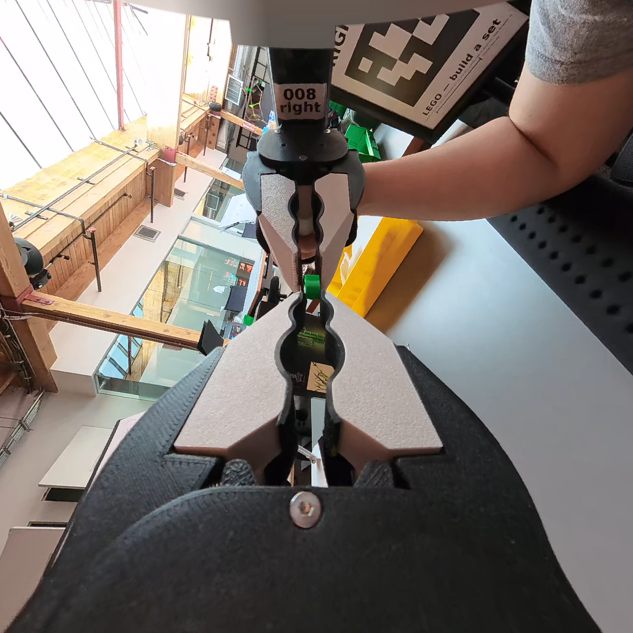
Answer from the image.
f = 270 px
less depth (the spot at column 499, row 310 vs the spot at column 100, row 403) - The spot at column 499, row 310
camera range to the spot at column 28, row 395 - 377 cm
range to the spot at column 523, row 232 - 35 cm
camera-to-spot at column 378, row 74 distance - 50 cm
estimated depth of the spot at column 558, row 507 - 26 cm
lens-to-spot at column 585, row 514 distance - 24 cm
